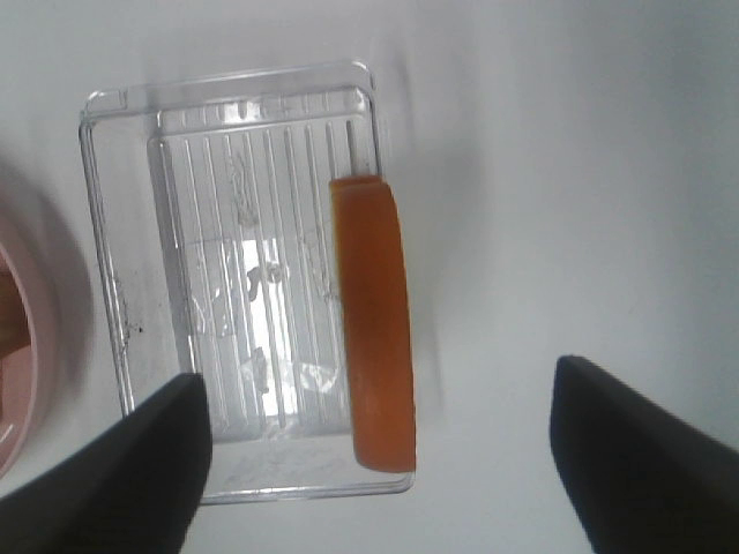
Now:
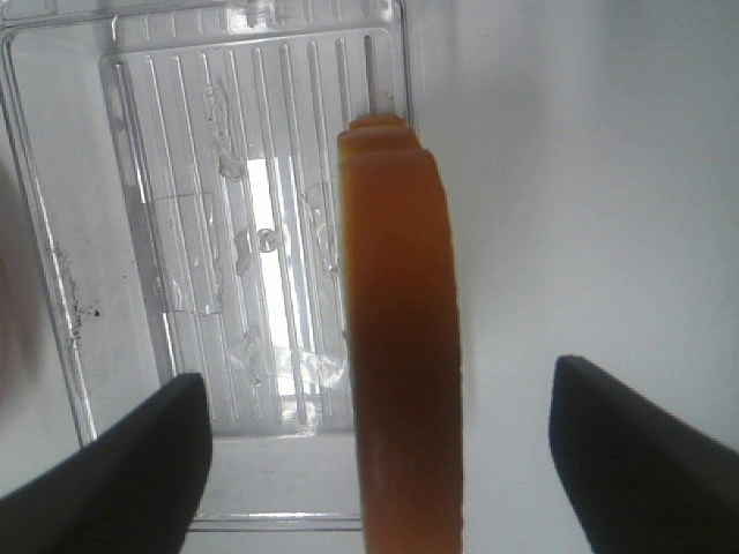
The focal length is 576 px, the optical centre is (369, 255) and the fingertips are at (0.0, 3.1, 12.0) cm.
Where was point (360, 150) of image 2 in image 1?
[341, 186]
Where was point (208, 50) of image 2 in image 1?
[230, 132]
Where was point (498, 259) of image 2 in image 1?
[455, 285]
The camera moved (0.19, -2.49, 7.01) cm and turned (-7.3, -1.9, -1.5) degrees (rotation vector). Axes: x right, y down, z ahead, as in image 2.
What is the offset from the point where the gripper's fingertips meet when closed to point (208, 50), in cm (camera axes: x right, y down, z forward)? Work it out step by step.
Match in image 1: (230, 132)
Lens distortion: small
With the camera's turn undone = (230, 132) rotated by (7.3, 1.9, 1.5) degrees = (250, 50)
Parallax in x = 250 - 208 = 42 px
Pixels from centre = 250 - 369 = -119 px
Depth = (focal length * move right - pixels from centre * move ahead) / parallax = (576 * 0.19 - (-119) * 7.01) / 42 = (109.44 - (-834.19)) / 42 = 943.63 / 42 = 22.5 cm
Right of the camera = (x - centre x) * depth / focal length = (208 - 369) * 22.5 / 576 = -6.3 cm
Down from the camera = (y - centre y) * depth / focal length = (50 - 255) * 22.5 / 576 = -8.0 cm
From the fingertips = (right, down, depth) - fingertips = (-6.3, -8.0, 22.5) - (0.0, 3.1, 12.0) = (-6.3, -11.1, 10.5) cm
Between the fingers? no
